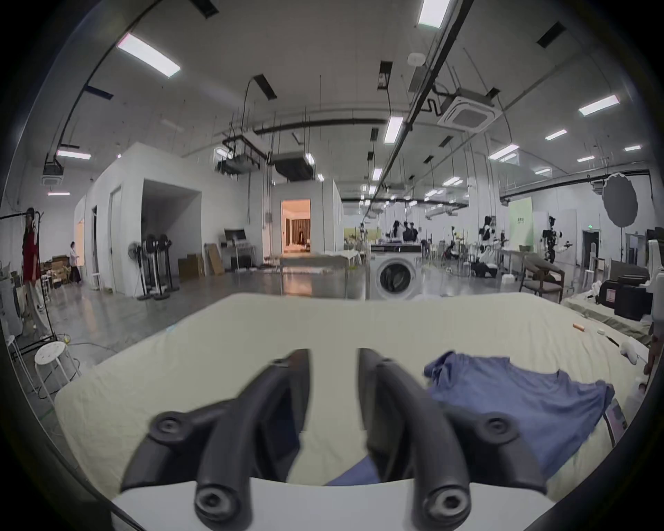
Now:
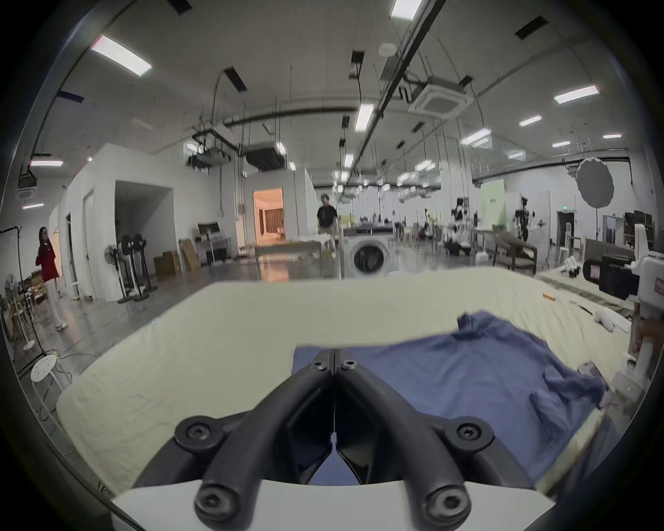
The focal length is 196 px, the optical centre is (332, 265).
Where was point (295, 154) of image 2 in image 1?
[324, 165]
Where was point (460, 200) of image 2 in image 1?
[487, 219]
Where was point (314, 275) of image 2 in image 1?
[337, 291]
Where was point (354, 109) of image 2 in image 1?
[383, 121]
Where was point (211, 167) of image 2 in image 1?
[241, 174]
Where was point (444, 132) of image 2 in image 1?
[472, 146]
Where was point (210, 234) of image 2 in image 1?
[236, 241]
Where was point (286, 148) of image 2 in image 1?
[315, 159]
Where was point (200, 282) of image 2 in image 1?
[222, 288]
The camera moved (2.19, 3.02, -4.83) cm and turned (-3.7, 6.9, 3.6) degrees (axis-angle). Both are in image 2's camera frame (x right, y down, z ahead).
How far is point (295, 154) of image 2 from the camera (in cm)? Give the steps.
In image 1: (324, 165)
Lens distortion: too large to triangulate
Estimated depth ≈ 822.7 cm
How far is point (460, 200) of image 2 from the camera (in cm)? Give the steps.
In image 1: (487, 219)
Lens distortion: too large to triangulate
Estimated depth ≈ 432.8 cm
